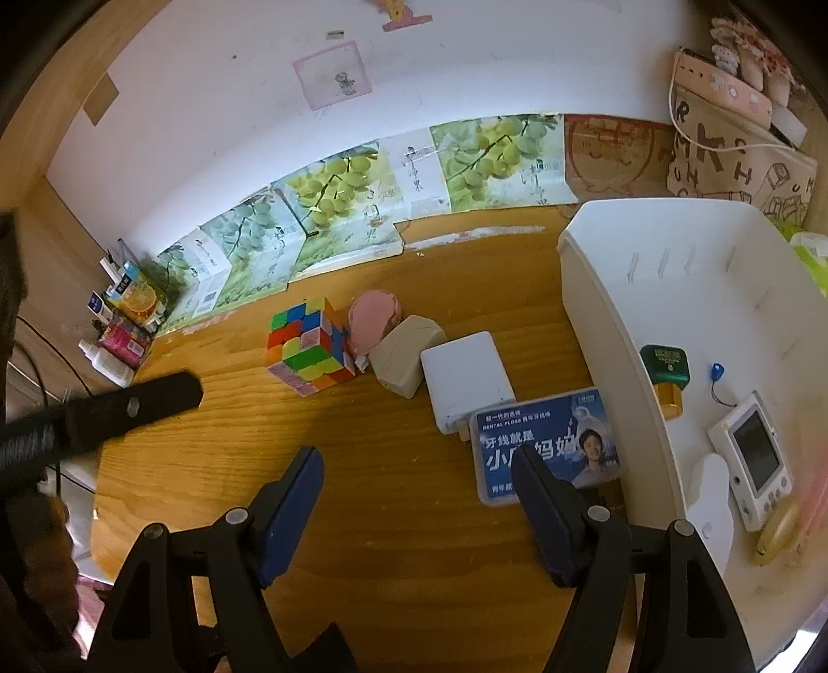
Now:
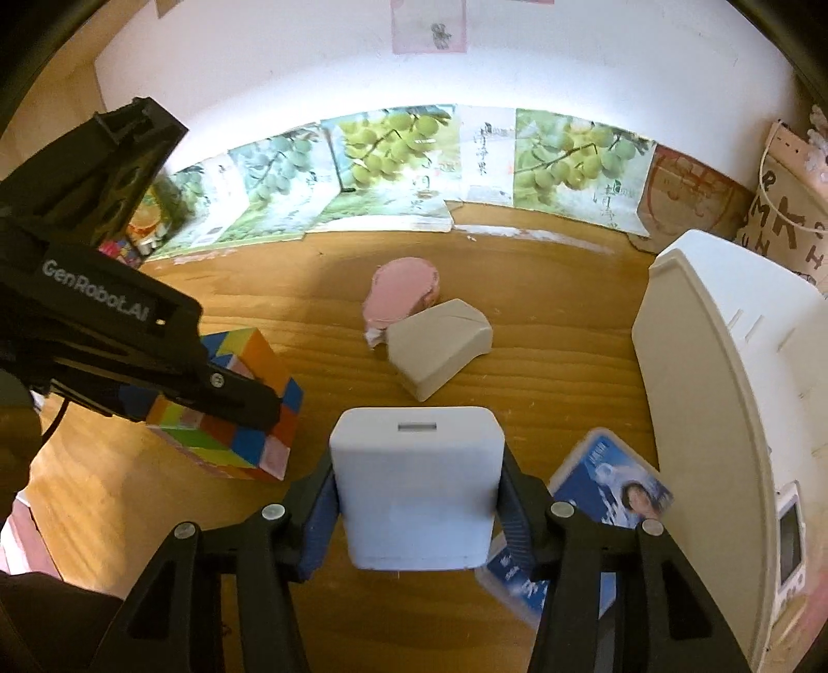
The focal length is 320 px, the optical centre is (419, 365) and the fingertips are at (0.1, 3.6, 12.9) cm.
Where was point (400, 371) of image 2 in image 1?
[387, 382]
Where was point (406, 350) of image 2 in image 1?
[386, 366]
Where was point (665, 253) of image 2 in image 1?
[562, 234]
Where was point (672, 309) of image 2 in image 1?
[576, 279]
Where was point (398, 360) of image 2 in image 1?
[382, 375]
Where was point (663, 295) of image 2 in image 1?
[569, 269]
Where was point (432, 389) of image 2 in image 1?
[414, 387]
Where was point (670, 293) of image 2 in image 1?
[572, 267]
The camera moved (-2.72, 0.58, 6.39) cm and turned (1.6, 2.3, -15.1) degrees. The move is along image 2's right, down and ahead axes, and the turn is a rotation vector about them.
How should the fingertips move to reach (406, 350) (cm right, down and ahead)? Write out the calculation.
Match in image 1: (386, 366)
Lens distortion: small
Corrected for the turn = (386, 366) rotated by (-1.6, -2.3, 15.1) degrees = (373, 364)
Shift in x = 373 - 406 = -33 px
Pixels from centre = 373 - 419 = -46 px
Depth = (focal length * move right - pixels from centre * move ahead) / shift = (320 * (-2.72) - (-46) * 6.39) / (-33) = (-870.4 - (-293.94)) / (-33) = -576.46 / (-33) = 17.5 cm
Right of the camera = (x - centre x) * depth / focal length = (406 - 419) * 17.5 / 320 = -0.7 cm
Down from the camera = (y - centre y) * depth / focal length = (350 - 365) * 17.5 / 320 = -0.8 cm
Offset = (right, down, depth) - fingertips = (-0.7, -0.8, 17.5) - (0.1, 3.6, 12.9) = (-0.8, -4.4, 4.6) cm
Would closing now pinch that exact spot? no
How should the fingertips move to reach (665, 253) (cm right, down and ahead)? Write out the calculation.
Match in image 1: (562, 234)
Lens distortion: too large to triangulate
Estimated depth ~ 12.9 cm
Right of the camera ~ 13.6 cm
Down from the camera ~ -6.2 cm
Offset = (right, down, depth) - fingertips = (13.6, -6.2, 12.9) - (0.1, 3.6, 12.9) = (13.5, -9.8, 0.0) cm
Would closing now pinch that exact spot? no
